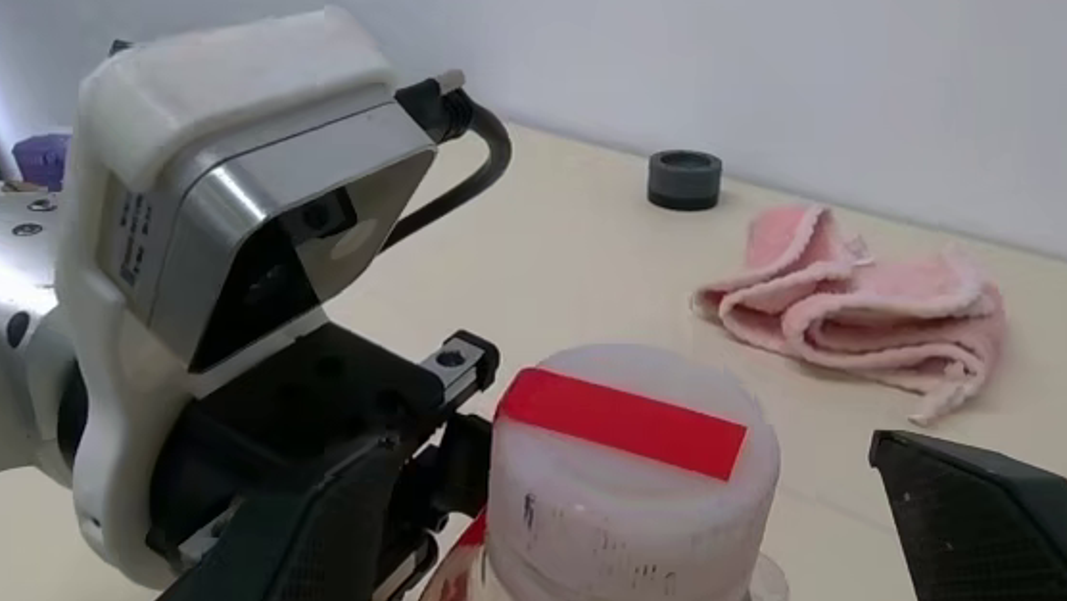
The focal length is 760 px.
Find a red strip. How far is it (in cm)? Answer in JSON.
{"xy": [678, 436], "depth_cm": 10.6}
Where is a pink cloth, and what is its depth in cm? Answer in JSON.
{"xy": [918, 325], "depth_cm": 43.1}
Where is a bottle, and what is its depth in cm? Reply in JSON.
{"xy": [615, 580], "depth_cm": 10.3}
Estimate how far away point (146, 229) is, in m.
0.102
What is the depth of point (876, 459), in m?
0.102
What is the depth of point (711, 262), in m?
0.569
